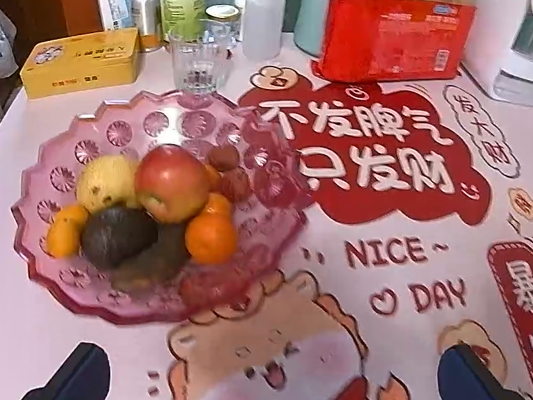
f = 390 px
Input: When carrying the pink scalloped tray @ (269, 219) past obstacles, does the arm need less clearance than with the red apple @ (173, 185)?
Output: no
Input: Would the dark avocado @ (116, 233) survive a crop that discards the right half of the image?
Output: yes
Input: Holding which one near the lens would still let the robot see more of the scene, the red apple @ (173, 185) or the pink scalloped tray @ (269, 219)?
Output: the red apple
